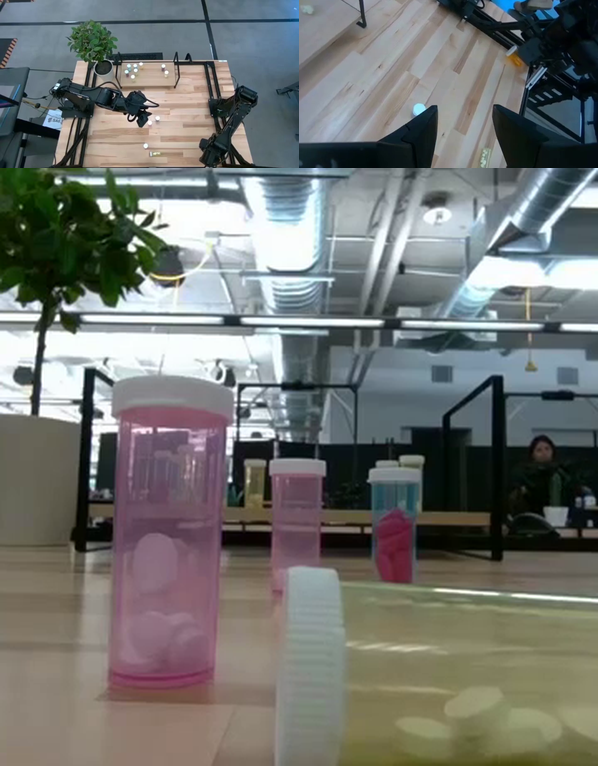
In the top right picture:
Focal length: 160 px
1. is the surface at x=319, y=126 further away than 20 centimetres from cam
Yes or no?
yes
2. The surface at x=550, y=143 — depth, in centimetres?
About 5.5 centimetres.
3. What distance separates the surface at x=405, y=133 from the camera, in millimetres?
I'd say 65 millimetres.
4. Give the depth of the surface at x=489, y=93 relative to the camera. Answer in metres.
0.483 metres, roughly.
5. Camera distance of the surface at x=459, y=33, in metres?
Looks like 0.530 metres.
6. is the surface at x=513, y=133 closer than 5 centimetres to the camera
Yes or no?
no
